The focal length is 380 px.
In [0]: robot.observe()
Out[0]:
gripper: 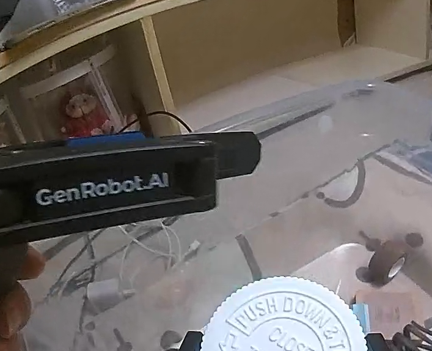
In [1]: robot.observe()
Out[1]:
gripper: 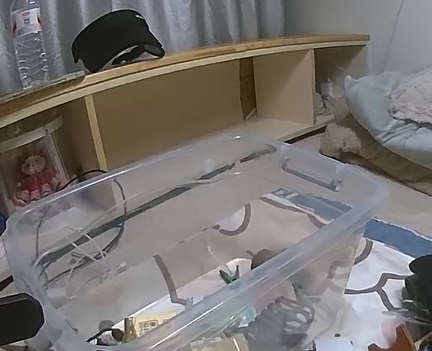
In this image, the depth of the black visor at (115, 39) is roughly 71.4cm.
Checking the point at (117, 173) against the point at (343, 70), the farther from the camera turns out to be the point at (343, 70).
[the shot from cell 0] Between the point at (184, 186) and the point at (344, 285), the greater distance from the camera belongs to the point at (344, 285).
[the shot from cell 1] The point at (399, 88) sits 87.0cm from the camera.
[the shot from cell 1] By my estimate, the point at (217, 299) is 25.4cm from the camera.
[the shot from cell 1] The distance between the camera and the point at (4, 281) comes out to 63.7cm.
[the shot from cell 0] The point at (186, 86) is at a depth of 85.0cm.
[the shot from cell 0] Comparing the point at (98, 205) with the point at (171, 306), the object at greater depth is the point at (171, 306).
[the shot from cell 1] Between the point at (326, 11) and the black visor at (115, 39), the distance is 96.0cm.
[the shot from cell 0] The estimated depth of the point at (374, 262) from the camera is 38.3cm.
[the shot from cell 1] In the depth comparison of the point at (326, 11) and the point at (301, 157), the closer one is the point at (301, 157).
